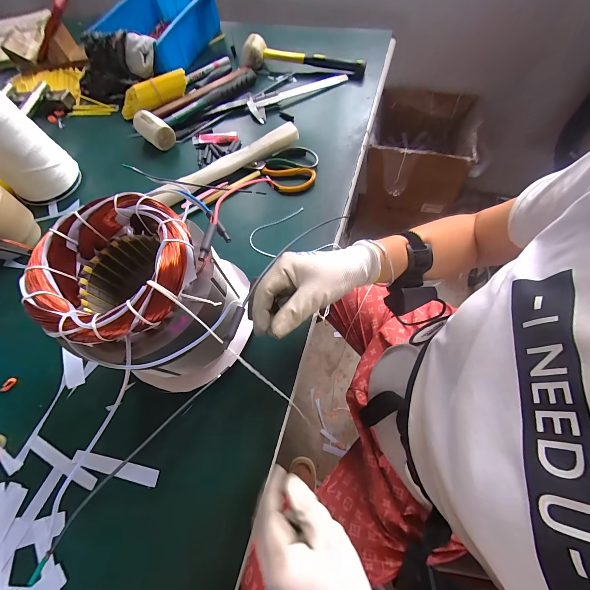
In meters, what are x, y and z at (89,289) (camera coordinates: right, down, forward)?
(-0.198, -0.006, 0.265)

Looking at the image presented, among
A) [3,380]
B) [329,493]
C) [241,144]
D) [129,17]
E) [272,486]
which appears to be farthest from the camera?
[129,17]

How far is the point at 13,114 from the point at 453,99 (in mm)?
1322

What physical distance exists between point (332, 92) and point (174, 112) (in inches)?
13.76

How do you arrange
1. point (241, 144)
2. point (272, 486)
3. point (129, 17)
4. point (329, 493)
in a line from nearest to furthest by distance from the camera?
1. point (272, 486)
2. point (329, 493)
3. point (241, 144)
4. point (129, 17)

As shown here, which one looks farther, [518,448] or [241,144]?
[241,144]

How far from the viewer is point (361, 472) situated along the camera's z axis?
476 millimetres

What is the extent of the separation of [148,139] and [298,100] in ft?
1.077

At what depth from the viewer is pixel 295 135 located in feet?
1.679

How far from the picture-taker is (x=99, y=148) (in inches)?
23.38

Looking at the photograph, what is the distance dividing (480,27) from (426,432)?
119.9 centimetres

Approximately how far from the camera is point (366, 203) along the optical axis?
112.9cm

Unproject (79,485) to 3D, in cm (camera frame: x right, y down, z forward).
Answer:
(-25.1, 22.1, 32.2)

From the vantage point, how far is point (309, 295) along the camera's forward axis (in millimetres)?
265

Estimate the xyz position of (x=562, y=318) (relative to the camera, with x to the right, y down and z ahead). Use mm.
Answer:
(178, 15, 181)

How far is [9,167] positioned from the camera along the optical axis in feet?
1.518

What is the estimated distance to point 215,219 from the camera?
25.1 cm

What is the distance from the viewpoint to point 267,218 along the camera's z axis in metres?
0.469

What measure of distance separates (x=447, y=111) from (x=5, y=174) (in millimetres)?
1379

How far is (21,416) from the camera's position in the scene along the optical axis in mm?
363

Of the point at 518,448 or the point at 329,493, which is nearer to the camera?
the point at 518,448

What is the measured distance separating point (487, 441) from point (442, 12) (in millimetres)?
991

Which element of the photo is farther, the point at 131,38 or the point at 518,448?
the point at 131,38
